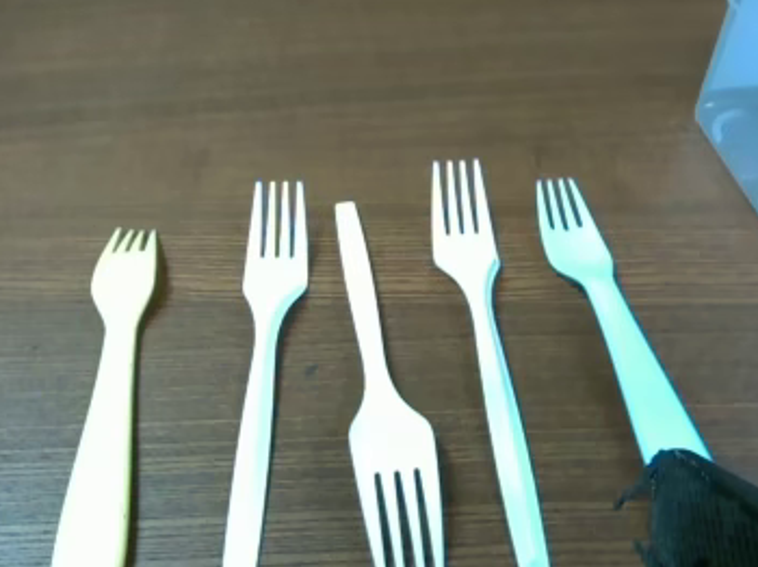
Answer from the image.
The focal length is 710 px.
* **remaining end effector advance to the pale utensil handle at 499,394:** 13.0 centimeters
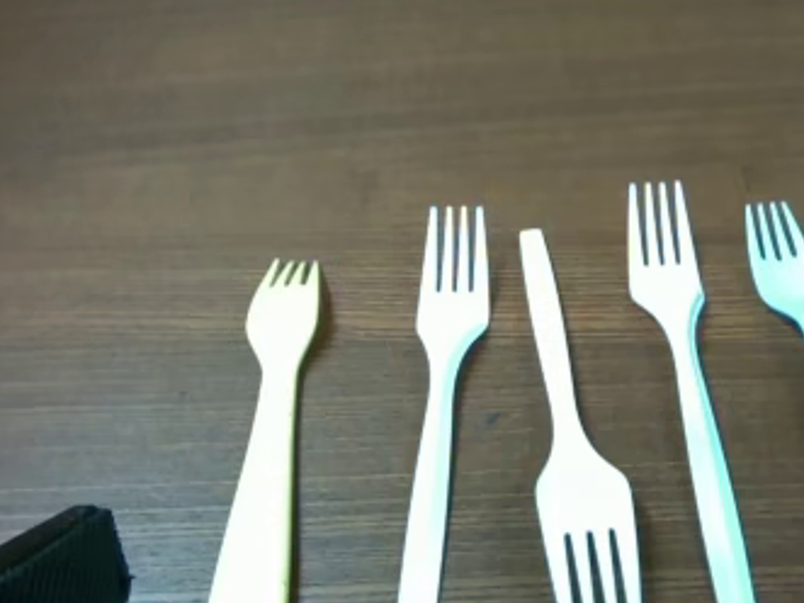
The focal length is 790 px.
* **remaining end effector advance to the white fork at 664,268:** 20.3 centimeters
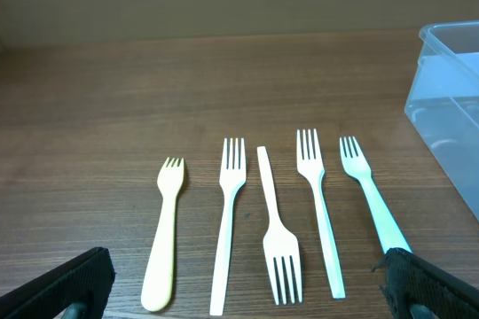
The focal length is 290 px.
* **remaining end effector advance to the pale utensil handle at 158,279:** 8.8 centimeters
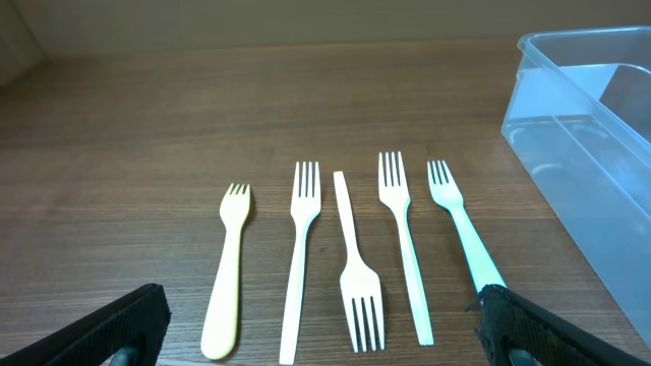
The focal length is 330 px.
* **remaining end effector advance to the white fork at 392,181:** 21.4 centimeters
